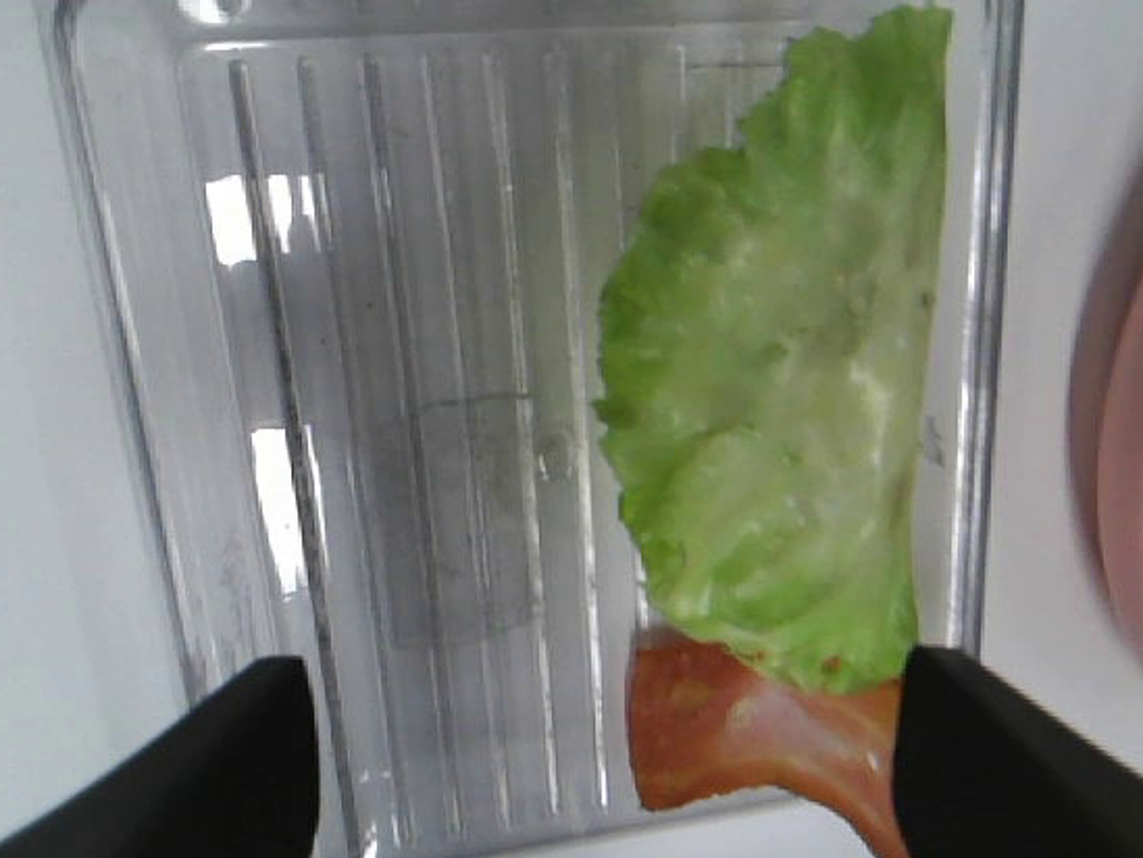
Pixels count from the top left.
Q: With a depth crop keeping only points farther than some threshold, which of the bacon strip at pixel <717, 727> or the lettuce at pixel <767, 300> could be kept while the other is removed?
1: the bacon strip
2: the lettuce
A: 1: the bacon strip
Q: To find the lettuce at pixel <767, 300> in a copy of this photo flipped top-to-bottom, should you look on the left or right?
1: right
2: left
A: 1: right
